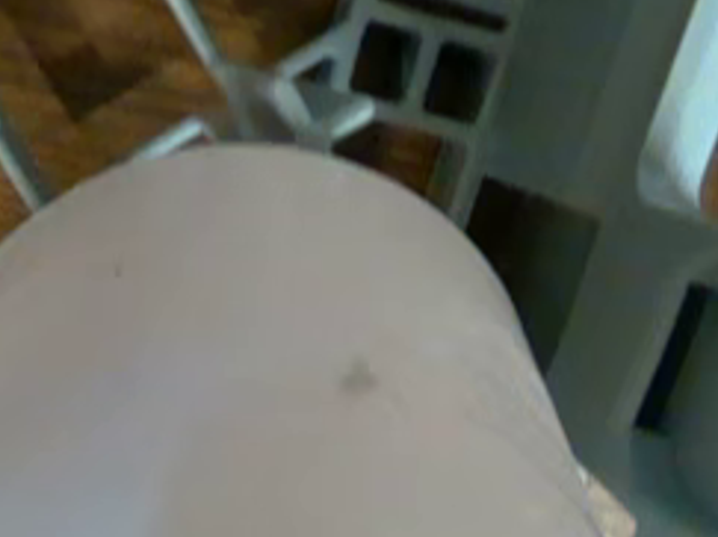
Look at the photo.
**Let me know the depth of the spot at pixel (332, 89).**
15.6 cm

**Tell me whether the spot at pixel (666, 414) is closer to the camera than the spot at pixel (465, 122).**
yep

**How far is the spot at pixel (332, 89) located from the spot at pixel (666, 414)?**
7.1 cm

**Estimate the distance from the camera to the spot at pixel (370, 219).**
10.6 cm

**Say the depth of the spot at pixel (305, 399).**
8.0 cm

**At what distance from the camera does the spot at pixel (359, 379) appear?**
8.4 cm

